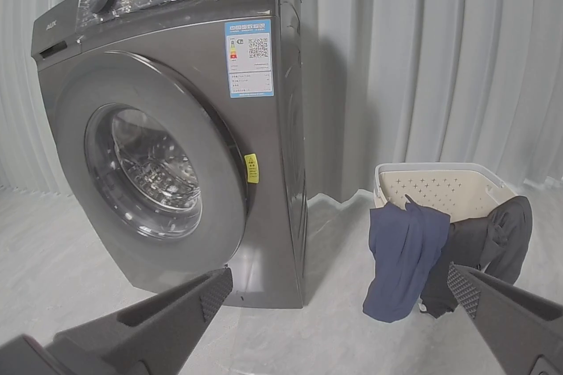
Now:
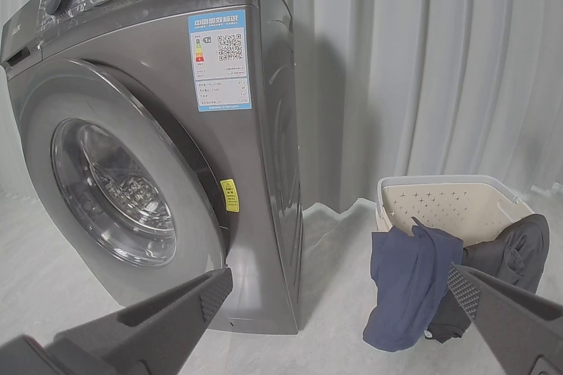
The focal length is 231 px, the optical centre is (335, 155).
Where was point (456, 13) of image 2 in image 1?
[448, 16]
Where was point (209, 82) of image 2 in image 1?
[240, 74]
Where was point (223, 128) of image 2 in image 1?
[250, 111]
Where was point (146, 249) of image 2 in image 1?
[169, 226]
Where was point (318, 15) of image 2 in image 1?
[322, 18]
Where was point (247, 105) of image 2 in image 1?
[270, 93]
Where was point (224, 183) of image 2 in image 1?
[248, 158]
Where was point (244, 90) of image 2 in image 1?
[268, 81]
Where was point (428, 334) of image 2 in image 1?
[422, 307]
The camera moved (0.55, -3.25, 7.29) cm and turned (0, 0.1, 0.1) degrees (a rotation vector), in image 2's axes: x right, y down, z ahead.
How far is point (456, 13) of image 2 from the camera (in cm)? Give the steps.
Same point in image 1: (448, 16)
Lens distortion: too large to triangulate
Depth by eye ≈ 67.6 cm
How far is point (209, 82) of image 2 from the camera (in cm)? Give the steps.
Same point in image 1: (240, 74)
Lens distortion: too large to triangulate
Depth by eye ≈ 23.6 cm
